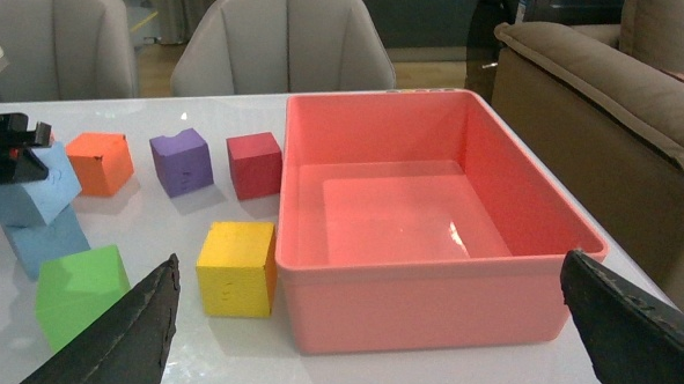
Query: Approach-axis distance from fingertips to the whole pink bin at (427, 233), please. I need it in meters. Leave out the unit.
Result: 0.328
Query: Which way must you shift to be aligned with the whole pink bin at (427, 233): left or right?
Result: right
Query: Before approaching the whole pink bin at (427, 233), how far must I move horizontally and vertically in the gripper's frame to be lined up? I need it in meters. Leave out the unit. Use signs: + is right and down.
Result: (0.116, 0.254)
